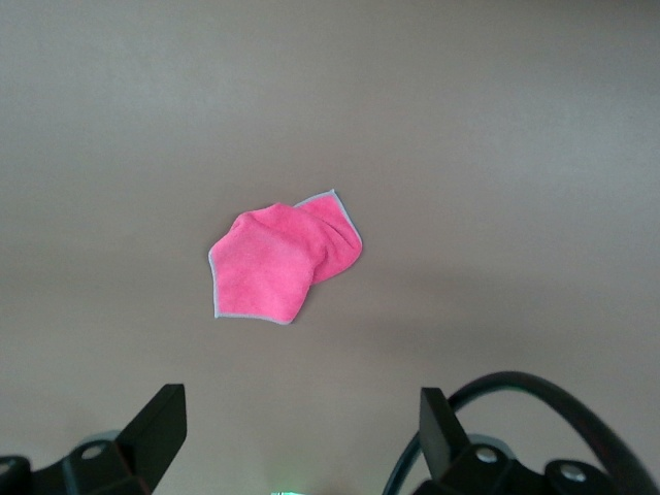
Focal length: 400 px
Would the towel make it through a 0.3 metres-wide passage?
=> yep
Give me the depth of the towel. I need it in m. Digits only.
=> 0.552
